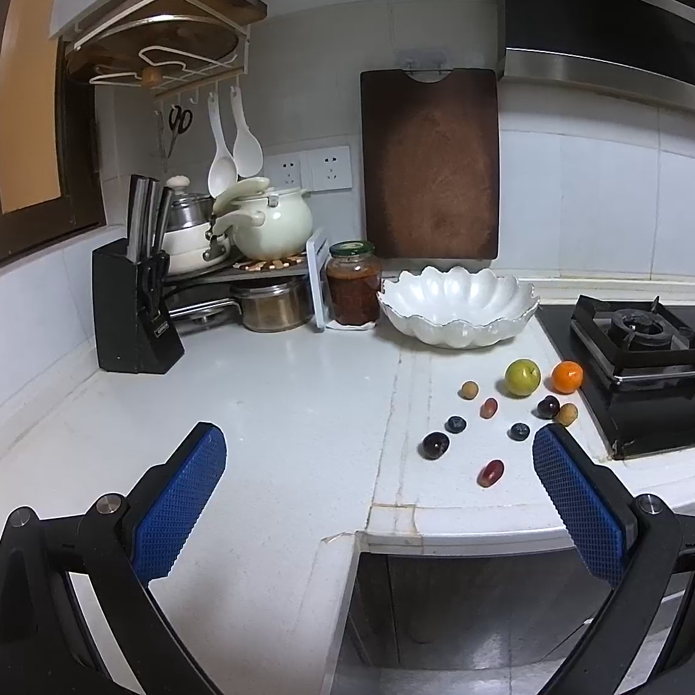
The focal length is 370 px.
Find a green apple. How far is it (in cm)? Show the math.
Position in the image: (523, 378)
Endpoints: (515, 398), (528, 359)
Size in the image = √((528 − 515)² + (398 − 359)²) = 41 px
Real size ≈ 5.2 cm
Depth = focal length × real size ÷ size in the image = 370 × 5.2 ÷ 41 = 46.9 cm
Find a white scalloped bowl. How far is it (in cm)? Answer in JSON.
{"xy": [456, 307], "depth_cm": 73.0}
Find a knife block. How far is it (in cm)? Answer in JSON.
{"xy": [132, 307], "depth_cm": 50.5}
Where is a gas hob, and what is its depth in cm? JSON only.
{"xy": [680, 368], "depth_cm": 43.2}
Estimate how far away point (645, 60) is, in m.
0.431
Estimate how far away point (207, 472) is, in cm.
9.3
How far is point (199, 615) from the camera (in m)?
0.202
